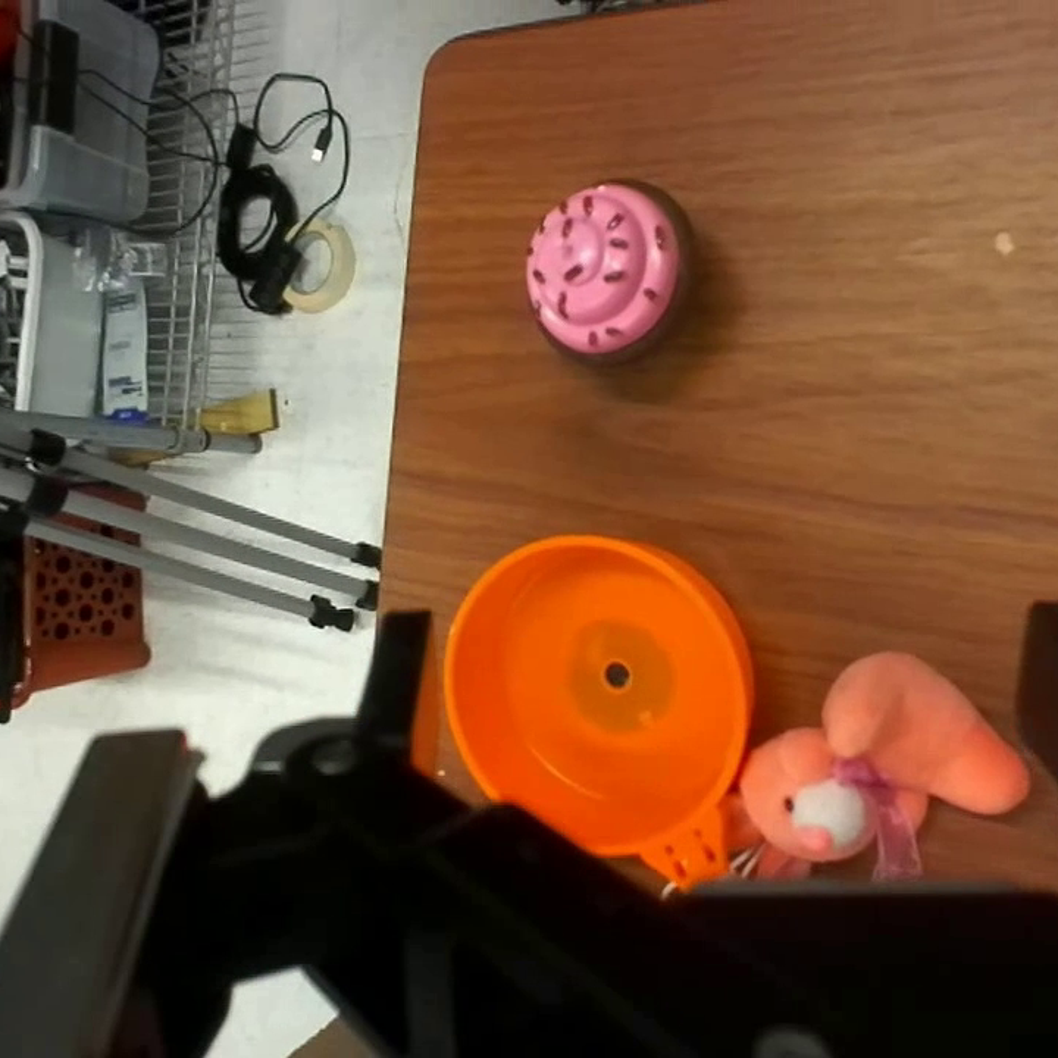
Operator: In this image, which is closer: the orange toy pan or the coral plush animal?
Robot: The coral plush animal.
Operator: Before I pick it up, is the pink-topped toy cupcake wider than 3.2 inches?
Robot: No.
